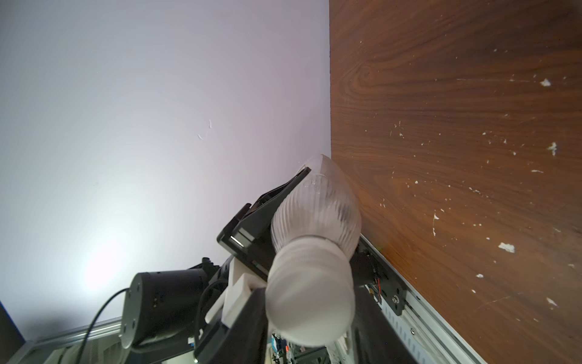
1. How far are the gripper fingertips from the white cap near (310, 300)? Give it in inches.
About 0.5 inches.
